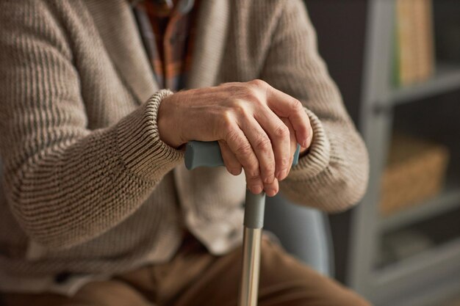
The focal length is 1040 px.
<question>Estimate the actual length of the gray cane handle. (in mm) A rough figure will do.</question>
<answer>127 mm</answer>
